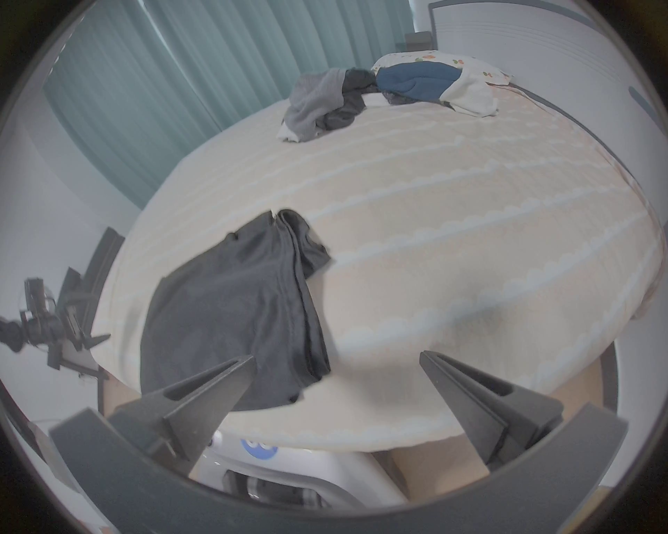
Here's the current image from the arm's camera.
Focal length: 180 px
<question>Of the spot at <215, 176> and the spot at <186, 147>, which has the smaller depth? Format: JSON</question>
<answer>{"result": "spot at <215, 176>"}</answer>
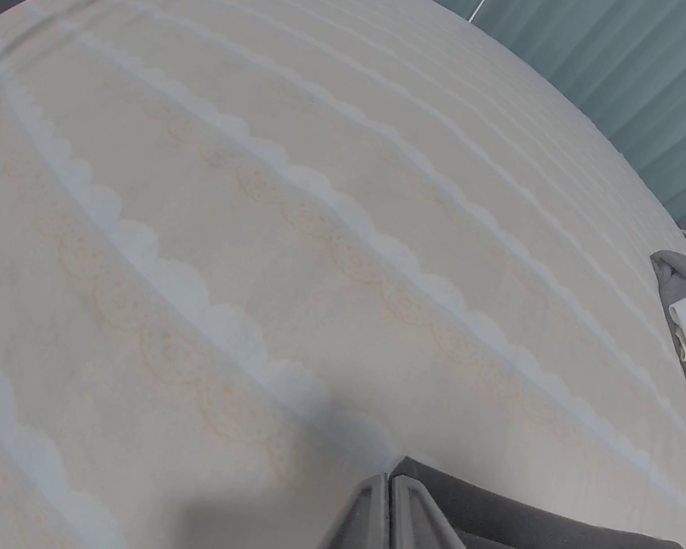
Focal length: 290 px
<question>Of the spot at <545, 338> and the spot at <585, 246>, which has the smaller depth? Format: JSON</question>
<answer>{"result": "spot at <545, 338>"}</answer>
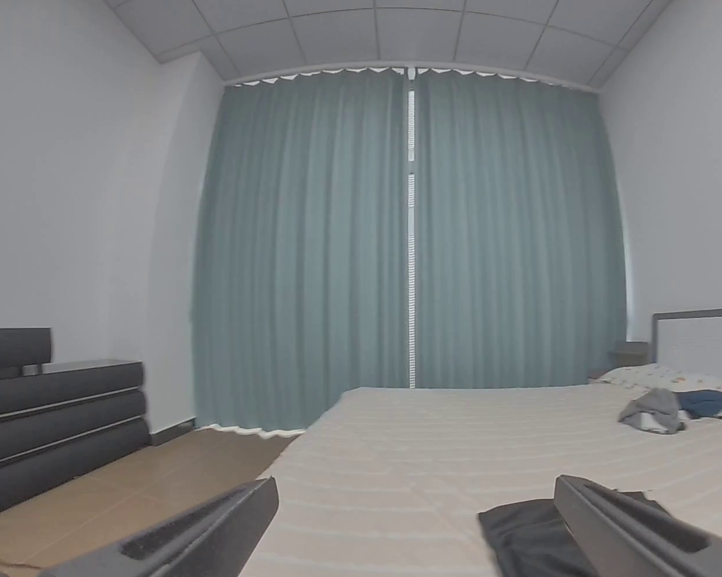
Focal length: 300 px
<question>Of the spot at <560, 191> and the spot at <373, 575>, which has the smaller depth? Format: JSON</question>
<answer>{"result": "spot at <373, 575>"}</answer>
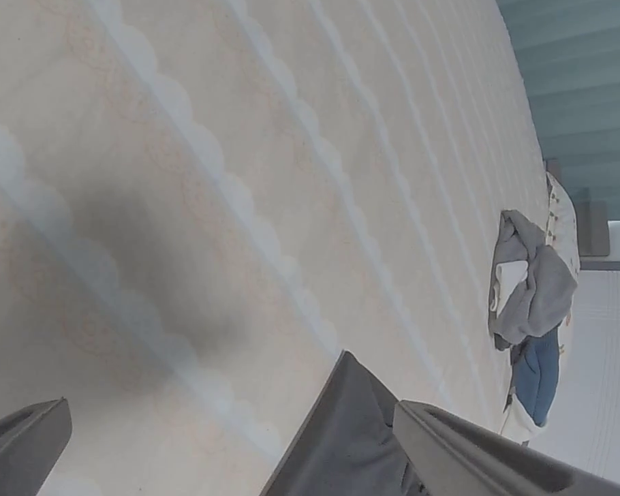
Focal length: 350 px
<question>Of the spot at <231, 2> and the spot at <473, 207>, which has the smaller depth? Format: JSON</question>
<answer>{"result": "spot at <231, 2>"}</answer>
